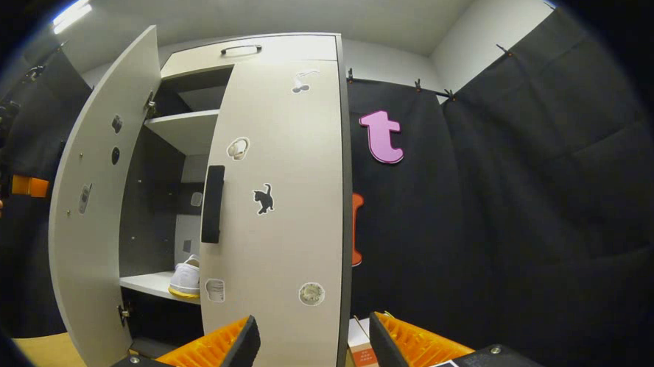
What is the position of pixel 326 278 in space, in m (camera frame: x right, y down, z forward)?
(0.001, 0.183, 0.371)

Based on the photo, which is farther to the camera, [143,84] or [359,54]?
[359,54]

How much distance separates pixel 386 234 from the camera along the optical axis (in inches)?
34.07

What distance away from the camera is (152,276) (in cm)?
46.6

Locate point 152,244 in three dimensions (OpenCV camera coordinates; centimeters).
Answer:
(-50.2, 18.8, 52.2)

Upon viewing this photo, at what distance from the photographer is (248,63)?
51.6 centimetres

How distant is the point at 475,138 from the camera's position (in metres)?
0.926

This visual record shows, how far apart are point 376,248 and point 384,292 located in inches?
7.94

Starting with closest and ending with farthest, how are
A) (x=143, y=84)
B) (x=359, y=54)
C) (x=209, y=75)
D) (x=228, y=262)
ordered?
(x=228, y=262) < (x=143, y=84) < (x=209, y=75) < (x=359, y=54)

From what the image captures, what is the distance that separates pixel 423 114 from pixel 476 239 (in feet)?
2.336

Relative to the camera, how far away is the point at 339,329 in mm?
347

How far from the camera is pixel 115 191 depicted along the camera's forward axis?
0.368 meters

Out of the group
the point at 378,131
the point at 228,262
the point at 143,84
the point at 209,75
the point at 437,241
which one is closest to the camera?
the point at 228,262

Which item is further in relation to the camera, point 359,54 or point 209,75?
point 359,54

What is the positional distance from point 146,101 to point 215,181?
0.390 meters

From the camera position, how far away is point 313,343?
0.333 m

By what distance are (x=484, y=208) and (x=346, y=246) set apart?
770 millimetres

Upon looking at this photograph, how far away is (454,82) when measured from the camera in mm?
1595

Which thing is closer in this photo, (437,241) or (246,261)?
(246,261)

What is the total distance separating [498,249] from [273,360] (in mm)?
884

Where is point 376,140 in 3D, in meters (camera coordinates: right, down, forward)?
(0.216, -0.212, 0.995)

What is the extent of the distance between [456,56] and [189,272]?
7.677 feet

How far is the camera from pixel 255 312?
341 millimetres
